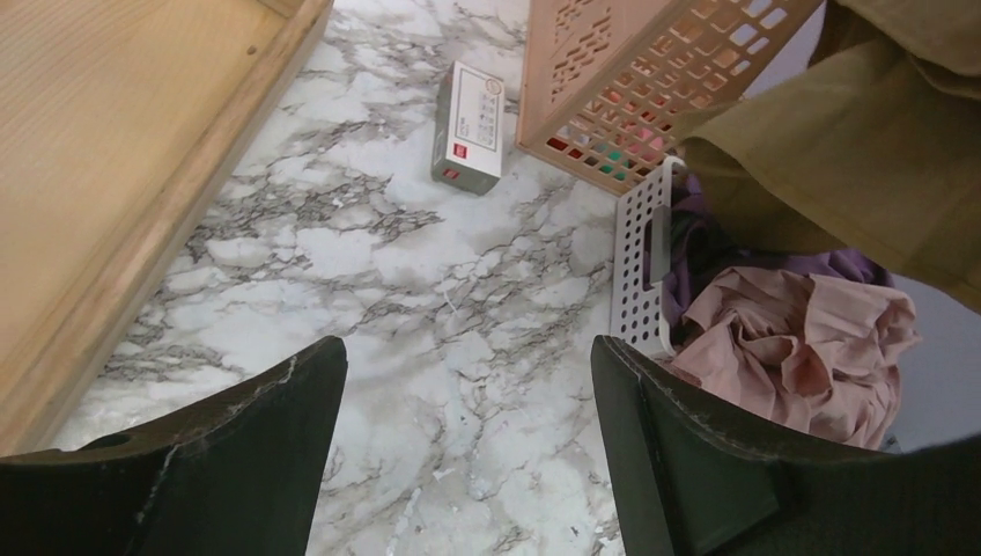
Locate the peach basket and estimate the distance from the camera (centimetres). Not visible? Then just say 'skip'.
(625, 82), 43cm
